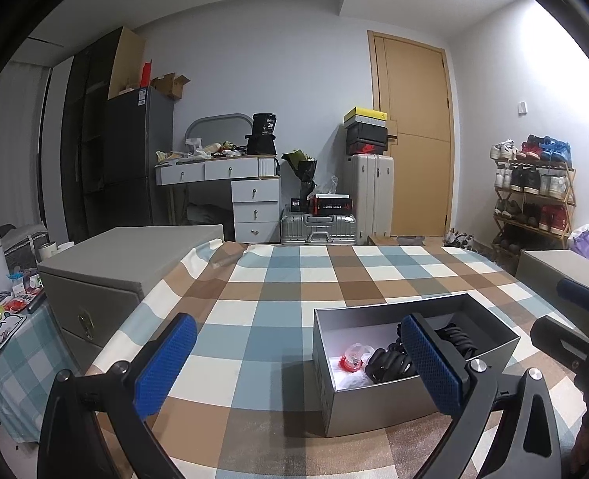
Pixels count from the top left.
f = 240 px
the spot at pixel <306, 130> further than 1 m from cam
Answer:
yes
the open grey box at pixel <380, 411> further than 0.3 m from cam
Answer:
no
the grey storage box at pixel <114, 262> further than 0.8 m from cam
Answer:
no
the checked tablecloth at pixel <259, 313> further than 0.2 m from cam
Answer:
yes
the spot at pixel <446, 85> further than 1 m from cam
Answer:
yes
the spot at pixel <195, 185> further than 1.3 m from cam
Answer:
yes
